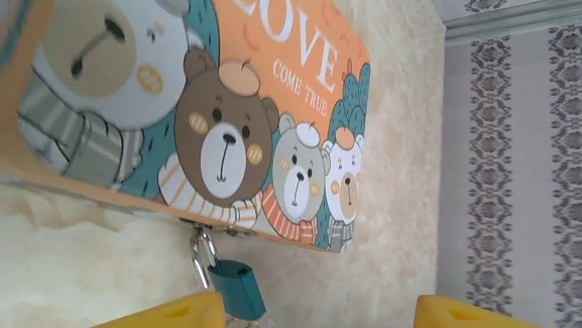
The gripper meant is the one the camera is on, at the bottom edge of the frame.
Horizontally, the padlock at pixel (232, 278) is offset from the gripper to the left.
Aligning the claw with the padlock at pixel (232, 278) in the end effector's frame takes 4 centimetres to the left and 5 centimetres down.
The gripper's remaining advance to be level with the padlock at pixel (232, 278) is 7 centimetres.
